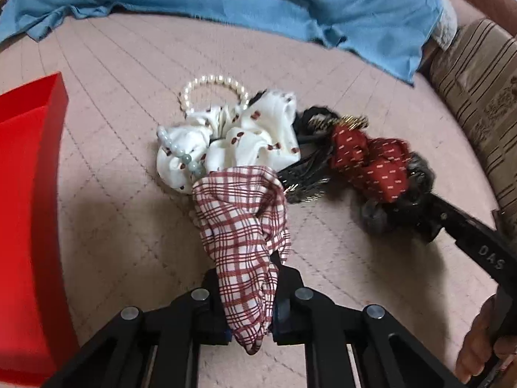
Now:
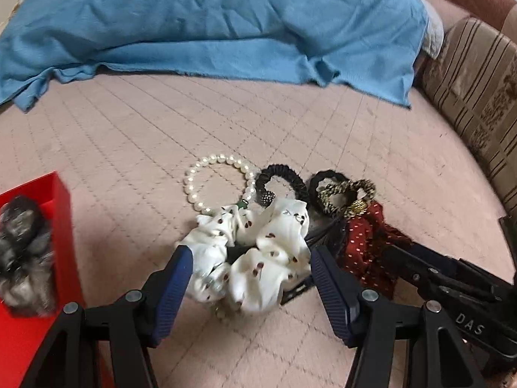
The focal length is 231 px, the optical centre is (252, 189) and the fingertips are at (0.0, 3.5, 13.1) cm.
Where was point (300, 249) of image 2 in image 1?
[284, 131]
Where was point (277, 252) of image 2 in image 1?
[260, 132]
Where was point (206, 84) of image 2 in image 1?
[216, 27]
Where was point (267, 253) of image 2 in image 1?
[253, 132]
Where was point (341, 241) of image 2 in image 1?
[329, 152]
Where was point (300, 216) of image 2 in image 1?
[286, 97]
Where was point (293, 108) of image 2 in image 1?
[297, 57]
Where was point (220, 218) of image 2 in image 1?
[208, 109]
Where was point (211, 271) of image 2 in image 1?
[190, 151]
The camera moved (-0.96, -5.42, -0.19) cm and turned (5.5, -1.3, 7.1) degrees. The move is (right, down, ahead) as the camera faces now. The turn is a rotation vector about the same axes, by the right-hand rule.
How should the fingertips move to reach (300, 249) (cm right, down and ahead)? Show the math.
Same point in image 1: (284, 131)
Lens distortion: small
Without the rotation = (284, 131) rotated by (-5.5, 1.3, -7.1) degrees = (283, 150)
Disparity in y = 150 - 249 = -99 px
Pixels from centre = 150 - 189 = -39 px
Depth = (focal length * move down - pixels from centre * move ahead) / disparity = (231 * (-5.42) - (-39) * (-0.19)) / (-99) = (-1252.02 - 7.41) / (-99) = -1259.43 / (-99) = 12.7 cm
Right of the camera: about 2.8 cm
Down from the camera: about 3.4 cm
Offset = (right, down, depth) - fingertips = (2.8, 3.4, 12.7) - (0.0, 3.5, 13.1) = (2.8, -0.1, -0.4) cm
Would the fingertips close on that exact spot? maybe
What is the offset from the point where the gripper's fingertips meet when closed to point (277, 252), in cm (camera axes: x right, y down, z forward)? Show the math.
Same point in image 1: (260, 132)
Lens distortion: small
Without the rotation = (260, 132) rotated by (-5.5, 1.3, -7.1) degrees = (259, 154)
Disparity in y = 154 - 252 = -98 px
Pixels from centre = 154 - 189 = -35 px
Depth = (focal length * move down - pixels from centre * move ahead) / disparity = (231 * (-5.42) - (-35) * (-0.19)) / (-98) = (-1252.02 - 6.65) / (-98) = -1258.67 / (-98) = 12.8 cm
Right of the camera = (x - centre x) * depth / focal length = (277 - 252) * 12.8 / 231 = 1.4 cm
Down from the camera = (y - centre y) * depth / focal length = (252 - 189) * 12.8 / 231 = 3.5 cm
Offset = (right, down, depth) - fingertips = (1.4, 3.5, 12.8) - (0.0, 3.5, 13.1) = (1.4, 0.0, -0.3) cm
Would the fingertips close on that exact spot? yes
